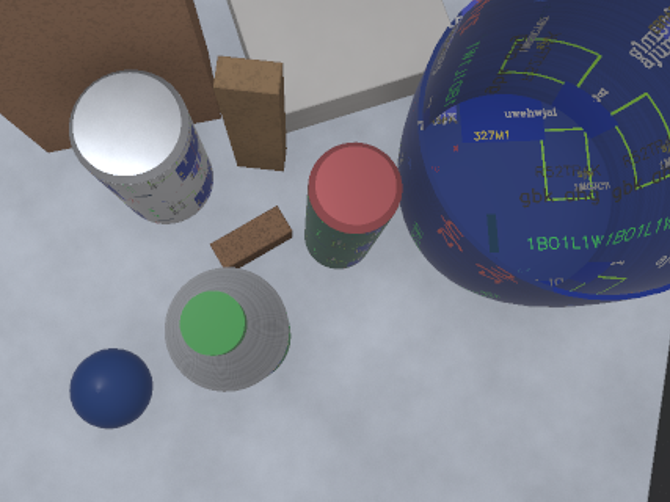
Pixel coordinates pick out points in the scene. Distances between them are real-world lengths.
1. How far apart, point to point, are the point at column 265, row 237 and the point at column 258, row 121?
around 9.1 cm
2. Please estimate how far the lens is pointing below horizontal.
around 78°
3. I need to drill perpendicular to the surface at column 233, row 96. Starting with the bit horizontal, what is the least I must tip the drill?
around 1°
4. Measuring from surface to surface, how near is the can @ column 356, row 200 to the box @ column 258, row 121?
around 4.2 cm
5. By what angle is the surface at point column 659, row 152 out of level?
around 82°
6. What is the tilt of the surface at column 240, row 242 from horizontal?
around 0°
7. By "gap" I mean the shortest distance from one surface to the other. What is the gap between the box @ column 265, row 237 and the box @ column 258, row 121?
around 3.5 cm
